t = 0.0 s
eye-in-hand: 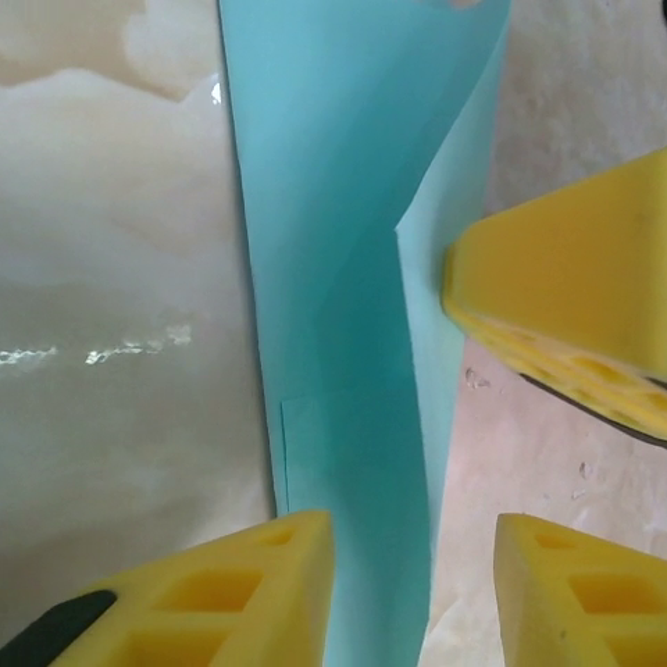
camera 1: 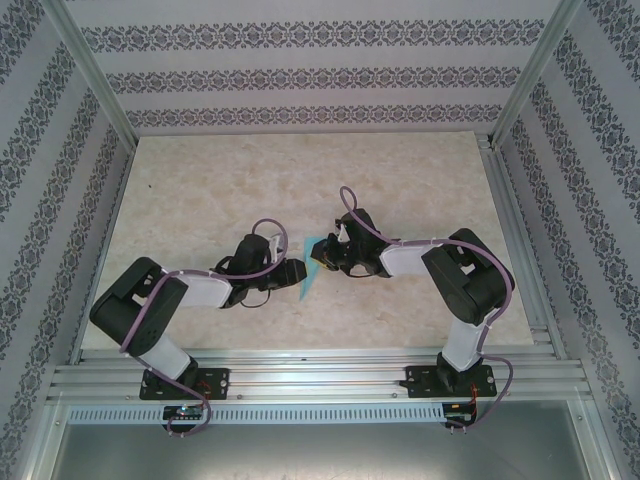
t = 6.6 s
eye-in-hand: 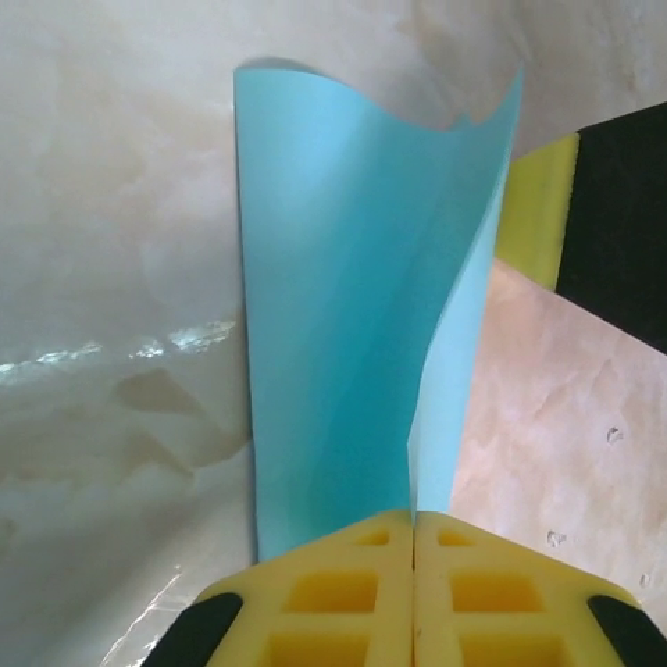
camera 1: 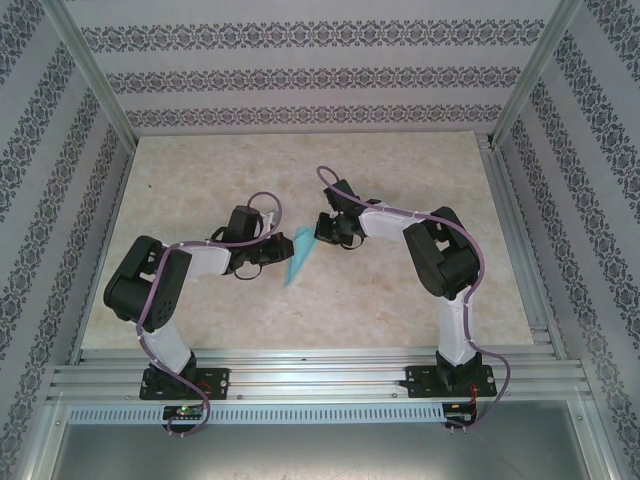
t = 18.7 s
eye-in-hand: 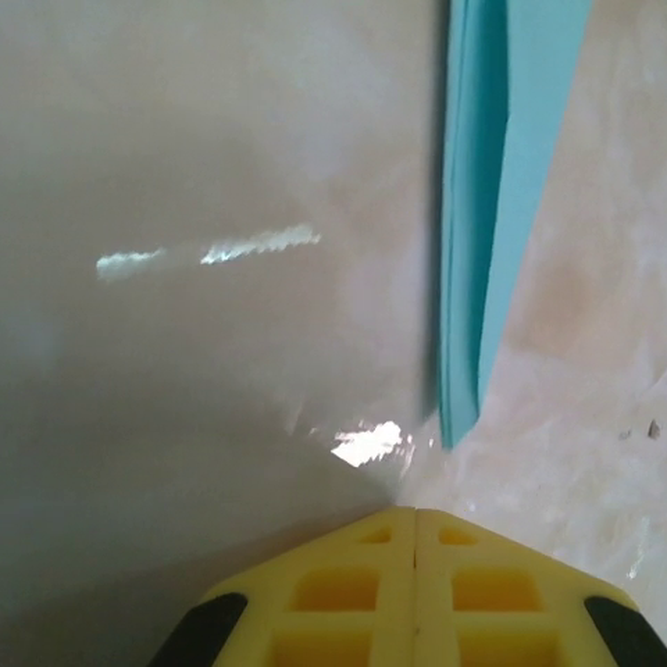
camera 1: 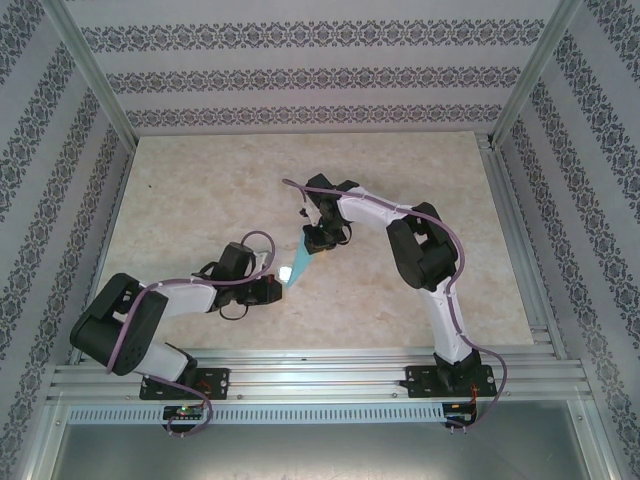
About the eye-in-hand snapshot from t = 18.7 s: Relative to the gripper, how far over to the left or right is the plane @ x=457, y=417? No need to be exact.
8 millimetres to the right.
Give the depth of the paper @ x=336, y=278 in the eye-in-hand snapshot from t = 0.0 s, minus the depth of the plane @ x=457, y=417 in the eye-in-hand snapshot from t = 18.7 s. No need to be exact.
26 millimetres.
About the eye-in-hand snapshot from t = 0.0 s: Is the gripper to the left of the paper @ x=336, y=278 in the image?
No.
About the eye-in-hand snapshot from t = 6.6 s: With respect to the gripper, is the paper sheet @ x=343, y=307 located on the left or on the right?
Left.
